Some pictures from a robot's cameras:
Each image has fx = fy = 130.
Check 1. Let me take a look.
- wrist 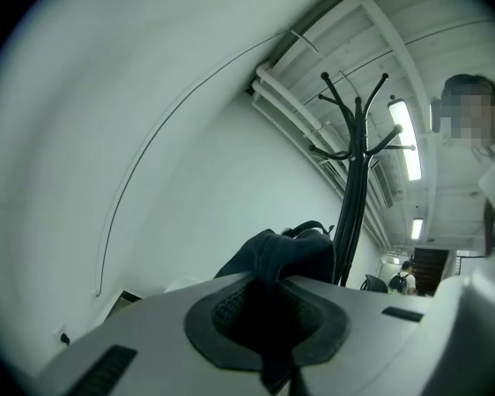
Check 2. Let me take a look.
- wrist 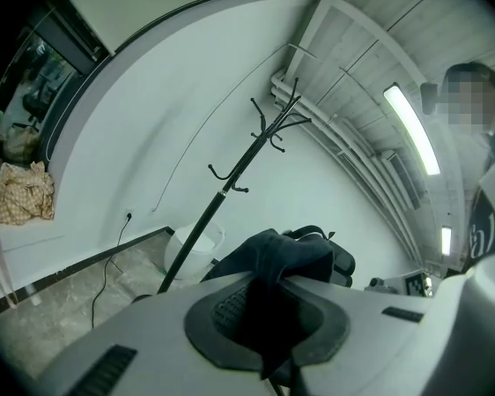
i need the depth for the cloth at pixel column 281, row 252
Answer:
~0.09 metres.
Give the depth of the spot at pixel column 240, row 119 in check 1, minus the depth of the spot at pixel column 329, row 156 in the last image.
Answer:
-0.44 metres.
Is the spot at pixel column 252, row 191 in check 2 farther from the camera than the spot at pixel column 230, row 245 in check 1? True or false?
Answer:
True.
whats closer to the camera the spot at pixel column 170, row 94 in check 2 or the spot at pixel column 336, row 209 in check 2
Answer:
The spot at pixel column 170, row 94 in check 2.
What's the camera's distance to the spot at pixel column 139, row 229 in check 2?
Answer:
~1.17 metres.
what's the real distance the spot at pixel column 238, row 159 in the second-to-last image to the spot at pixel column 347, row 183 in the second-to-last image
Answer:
~1.30 metres.
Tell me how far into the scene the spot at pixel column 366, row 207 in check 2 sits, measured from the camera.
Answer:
~1.95 metres.
